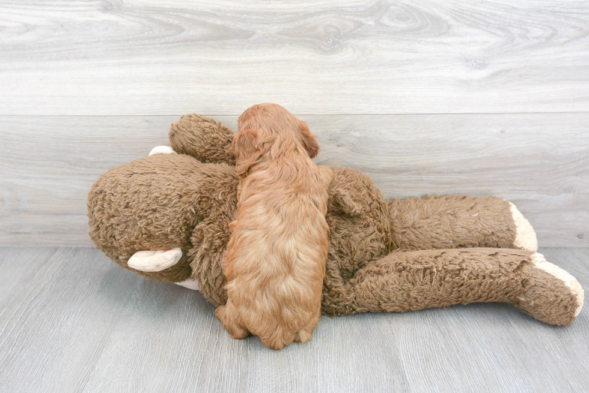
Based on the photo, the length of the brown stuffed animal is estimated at 24.0 inches.
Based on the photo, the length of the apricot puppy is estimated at 10.7 inches.
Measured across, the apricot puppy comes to 4.2 inches.
